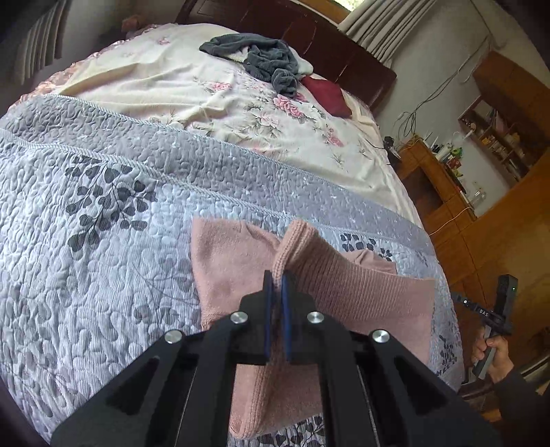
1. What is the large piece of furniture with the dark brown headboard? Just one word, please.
Bed
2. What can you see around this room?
I can see a bed with a grey quilted cover, a pink garment, a floral sheet, dark clothing, a red cushion, wooden furniture, a curtain and a person's hand holding a black device.
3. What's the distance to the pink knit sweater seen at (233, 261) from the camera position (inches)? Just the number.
12.4
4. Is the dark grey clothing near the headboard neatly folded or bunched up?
It is bunched up in a loose heap.
